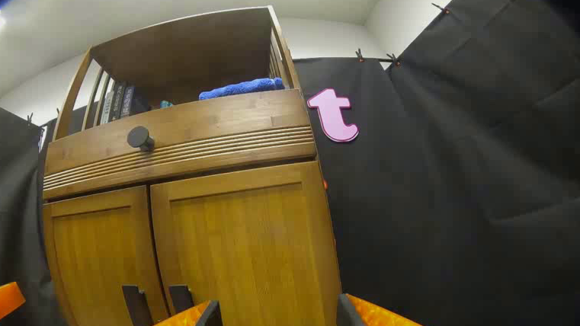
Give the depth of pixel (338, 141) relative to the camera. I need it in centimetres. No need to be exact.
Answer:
104 cm
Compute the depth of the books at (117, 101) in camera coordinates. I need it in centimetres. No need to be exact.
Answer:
70 cm
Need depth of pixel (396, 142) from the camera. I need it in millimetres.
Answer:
1057 mm
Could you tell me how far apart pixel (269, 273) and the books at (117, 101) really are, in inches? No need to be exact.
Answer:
33 in
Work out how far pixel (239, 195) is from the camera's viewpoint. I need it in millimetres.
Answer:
373 mm
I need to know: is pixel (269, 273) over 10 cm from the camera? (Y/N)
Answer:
Y
